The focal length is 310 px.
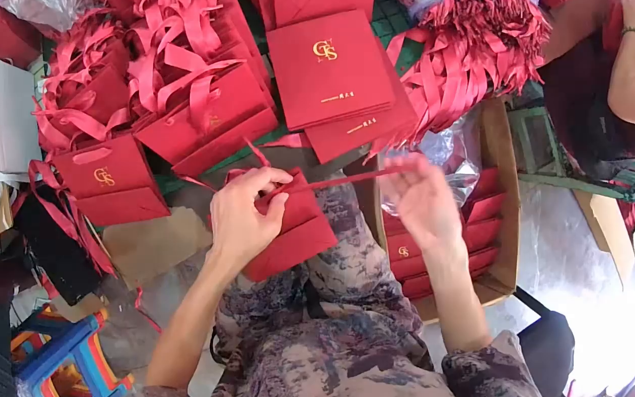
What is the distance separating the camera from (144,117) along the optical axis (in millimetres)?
281

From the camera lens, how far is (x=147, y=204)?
375 mm

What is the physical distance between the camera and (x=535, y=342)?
0.599 metres

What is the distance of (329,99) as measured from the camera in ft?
1.237

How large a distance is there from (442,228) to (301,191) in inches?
7.22

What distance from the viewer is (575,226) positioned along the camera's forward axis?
998mm

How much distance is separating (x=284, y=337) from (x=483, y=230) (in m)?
0.659

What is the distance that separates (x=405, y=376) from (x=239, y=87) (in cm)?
34.6

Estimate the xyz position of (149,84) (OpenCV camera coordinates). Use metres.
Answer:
(-0.171, -0.109, 0.265)

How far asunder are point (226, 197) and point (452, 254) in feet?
0.885

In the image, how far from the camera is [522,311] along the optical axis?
1.021 m

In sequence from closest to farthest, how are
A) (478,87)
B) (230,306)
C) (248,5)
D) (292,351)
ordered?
(292,351)
(248,5)
(478,87)
(230,306)

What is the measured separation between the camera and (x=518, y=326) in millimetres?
941

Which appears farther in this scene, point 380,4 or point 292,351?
point 380,4

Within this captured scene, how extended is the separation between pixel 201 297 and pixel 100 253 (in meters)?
0.226

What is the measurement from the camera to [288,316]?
493 millimetres

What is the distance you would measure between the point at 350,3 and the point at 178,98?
0.260m

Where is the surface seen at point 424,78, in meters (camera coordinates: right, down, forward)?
(0.150, -0.167, 0.400)

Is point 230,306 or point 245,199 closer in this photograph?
point 245,199

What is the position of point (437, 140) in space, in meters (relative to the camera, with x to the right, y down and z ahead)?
(0.287, -0.136, 0.704)

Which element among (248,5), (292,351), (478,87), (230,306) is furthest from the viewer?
(230,306)

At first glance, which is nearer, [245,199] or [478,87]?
[245,199]

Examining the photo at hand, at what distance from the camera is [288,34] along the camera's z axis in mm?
372
